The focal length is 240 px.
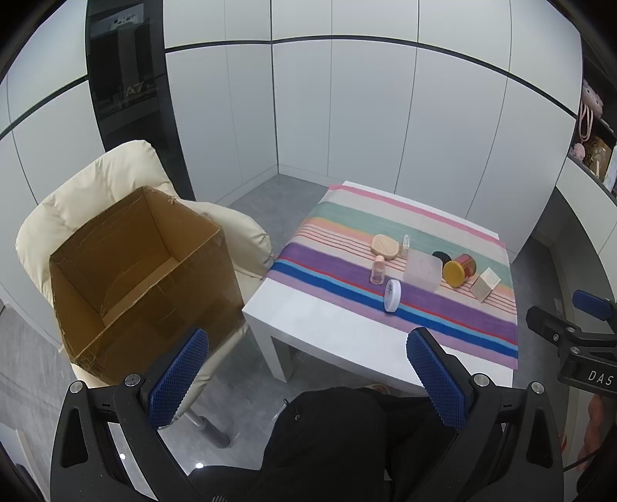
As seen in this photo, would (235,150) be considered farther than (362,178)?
No

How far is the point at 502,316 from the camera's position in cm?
37.9

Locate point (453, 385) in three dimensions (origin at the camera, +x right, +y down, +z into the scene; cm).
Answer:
(5.1, 4.3, 6.2)

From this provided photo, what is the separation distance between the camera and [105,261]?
388mm

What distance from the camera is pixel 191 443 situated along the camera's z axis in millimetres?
550

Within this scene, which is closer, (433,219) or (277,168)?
(433,219)

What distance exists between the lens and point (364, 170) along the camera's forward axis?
135.7 centimetres

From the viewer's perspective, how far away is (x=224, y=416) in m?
0.639

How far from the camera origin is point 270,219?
134.8 cm

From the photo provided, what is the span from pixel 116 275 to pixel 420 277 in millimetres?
677

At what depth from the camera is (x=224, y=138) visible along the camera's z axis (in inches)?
46.09

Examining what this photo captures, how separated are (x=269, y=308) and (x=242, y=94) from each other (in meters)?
1.306

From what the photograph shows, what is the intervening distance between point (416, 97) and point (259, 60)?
94.7 centimetres

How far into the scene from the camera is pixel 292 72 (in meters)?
1.122

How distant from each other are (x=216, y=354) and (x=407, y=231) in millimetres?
527

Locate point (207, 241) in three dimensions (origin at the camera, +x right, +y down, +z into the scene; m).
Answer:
(-0.126, -0.024, 0.283)
